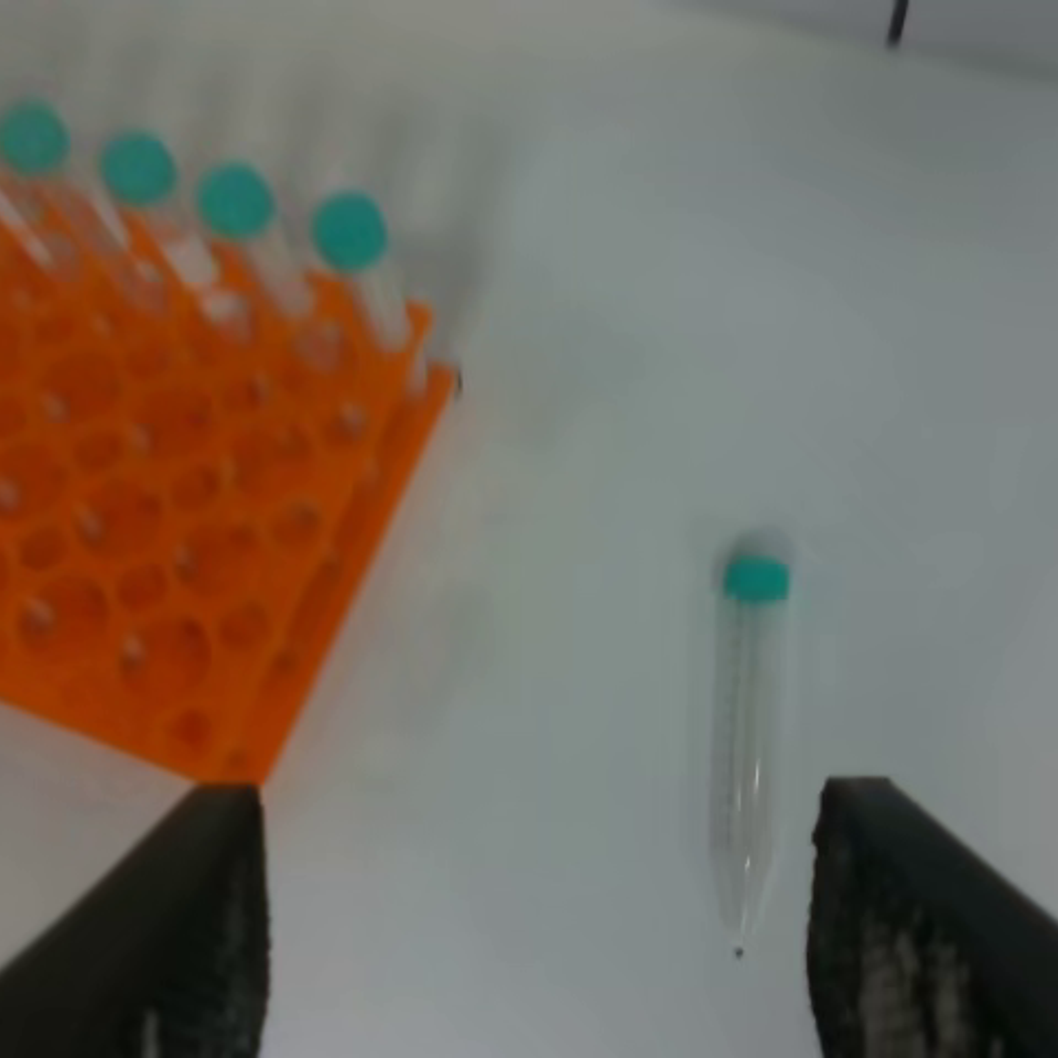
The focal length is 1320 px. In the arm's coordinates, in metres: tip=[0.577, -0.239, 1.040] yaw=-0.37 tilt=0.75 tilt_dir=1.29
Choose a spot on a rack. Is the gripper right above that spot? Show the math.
Rack: at (78, 554)
Where the gripper would land: (593, 984)
Offset right in the picture ~ -0.152 m
Offset up in the picture ~ 0.126 m
Picture right, in the arm's axes = (cos(yaw), sin(yaw)) = (cos(-0.37), sin(-0.37)) = (0.932, -0.362)
Picture up, in the arm's axes = (-sin(yaw), cos(yaw)) = (0.362, 0.932)
Move = offset right * picture right + offset up * picture up = -0.152 * (0.932, -0.362) + 0.126 * (0.362, 0.932) = (-0.096, 0.172) m
Target = tip + move = (0.577, -0.239) + (-0.096, 0.172) = (0.481, -0.067) m
Length of the move = sqrt((-0.096)**2 + 0.172**2) = 0.197 m
Lined up (within 0.02 m)? 0.197 >= 0.02, so no
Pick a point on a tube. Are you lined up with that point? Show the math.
Tube: at (748, 739)
Where the gripper would land: (593, 984)
Offset right in the picture ~ 0.050 m
Offset up in the picture ~ 0.071 m
Picture right, in the arm's axes = (cos(yaw), sin(yaw)) = (cos(-0.37), sin(-0.37)) = (0.932, -0.362)
Picture up, in the arm's axes = (-sin(yaw), cos(yaw)) = (0.362, 0.932)
Move = offset right * picture right + offset up * picture up = 0.050 * (0.932, -0.362) + 0.071 * (0.362, 0.932) = (0.072, 0.048) m
Target = tip + move = (0.577, -0.239) + (0.072, 0.048) = (0.649, -0.191) m
Length of the move = sqrt(0.072**2 + 0.048**2) = 0.087 m
Lined up (within 0.02 m)? 0.087 >= 0.02, so no
